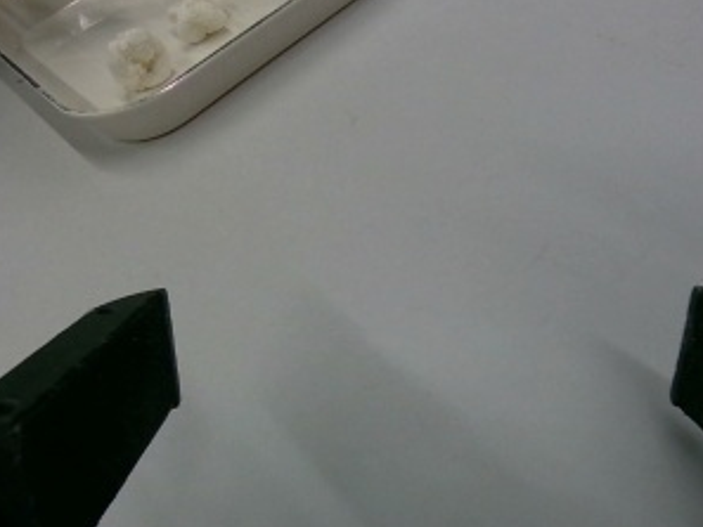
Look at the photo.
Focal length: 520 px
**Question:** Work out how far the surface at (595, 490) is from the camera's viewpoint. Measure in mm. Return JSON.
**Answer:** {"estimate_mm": 92}

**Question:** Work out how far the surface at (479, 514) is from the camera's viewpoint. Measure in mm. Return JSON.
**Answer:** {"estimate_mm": 95}

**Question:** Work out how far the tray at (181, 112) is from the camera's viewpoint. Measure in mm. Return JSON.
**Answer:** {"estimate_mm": 181}

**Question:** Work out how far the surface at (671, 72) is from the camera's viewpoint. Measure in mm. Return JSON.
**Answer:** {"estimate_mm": 150}

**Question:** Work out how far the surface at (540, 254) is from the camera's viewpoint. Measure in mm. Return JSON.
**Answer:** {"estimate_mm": 124}

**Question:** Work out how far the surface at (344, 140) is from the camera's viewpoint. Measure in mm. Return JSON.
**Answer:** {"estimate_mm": 164}

